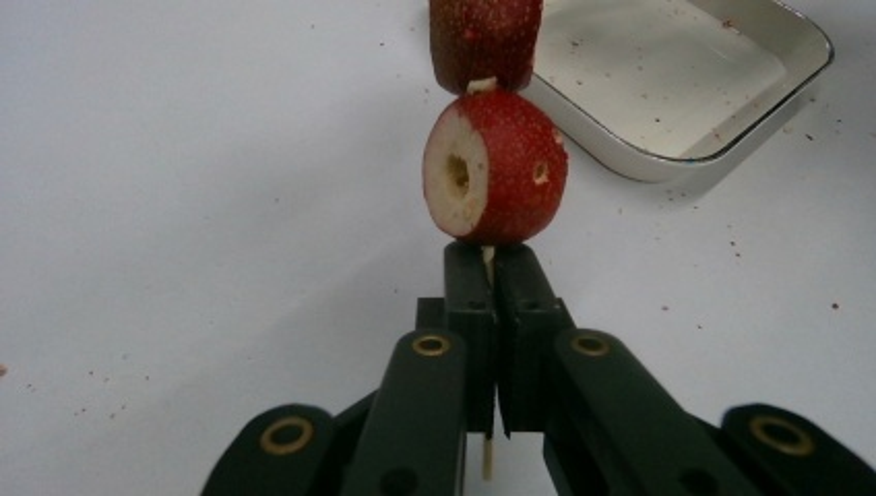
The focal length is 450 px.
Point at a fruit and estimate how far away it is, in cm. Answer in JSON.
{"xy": [494, 156], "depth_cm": 6.9}
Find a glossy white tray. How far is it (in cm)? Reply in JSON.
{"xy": [674, 77], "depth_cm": 20.3}
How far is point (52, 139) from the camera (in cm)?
15.1
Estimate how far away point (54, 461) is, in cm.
10.2
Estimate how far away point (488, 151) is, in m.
0.07
